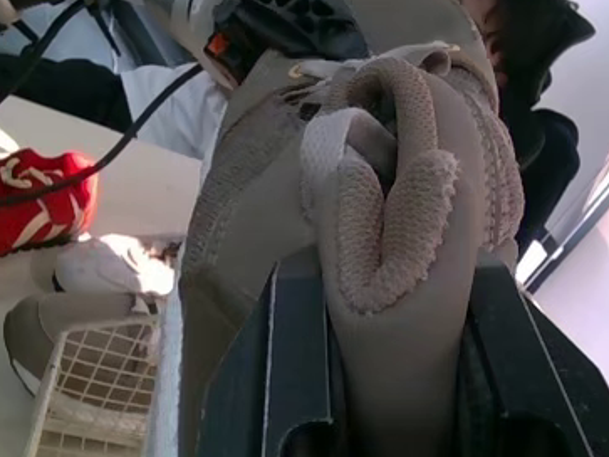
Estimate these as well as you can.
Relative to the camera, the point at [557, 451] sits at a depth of 5.9 centimetres.
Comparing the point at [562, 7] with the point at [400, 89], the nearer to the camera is the point at [400, 89].
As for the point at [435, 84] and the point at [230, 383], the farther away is the point at [435, 84].
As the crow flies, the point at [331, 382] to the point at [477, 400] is 1.4 centimetres.
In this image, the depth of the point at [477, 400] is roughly 6.3 centimetres.
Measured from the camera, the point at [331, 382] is 6.2 centimetres away.
